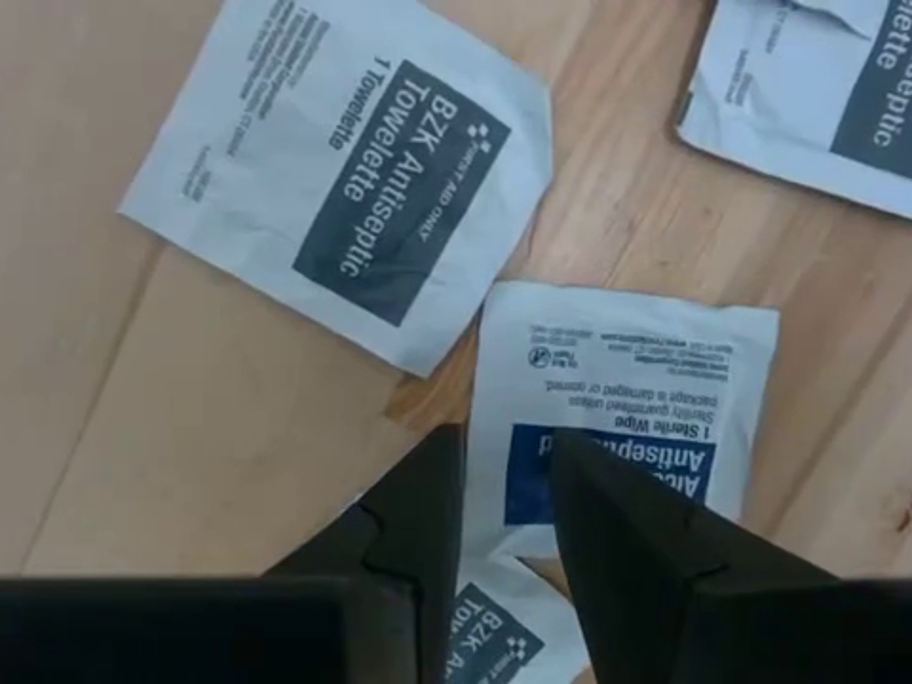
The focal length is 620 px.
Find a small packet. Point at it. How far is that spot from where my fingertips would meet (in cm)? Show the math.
Where the fingertips would meet: at (506, 448), depth ≈ 10.9 cm
Small packet: at (633, 367), depth ≈ 10.6 cm
Forward = object depth − fingertip depth = 10.6 − 10.9 = -0.3 cm
Right of the fingertips ≈ 2.1 cm
Down from the fingertips ≈ -1.4 cm
Straight-line distance = √(forward² + right² + down²) = √((-0.3)² + 2.1² + (-1.4)²) = 2.5 cm
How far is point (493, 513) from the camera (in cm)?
10.9
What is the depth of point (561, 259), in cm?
10.1
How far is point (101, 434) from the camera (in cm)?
10.0
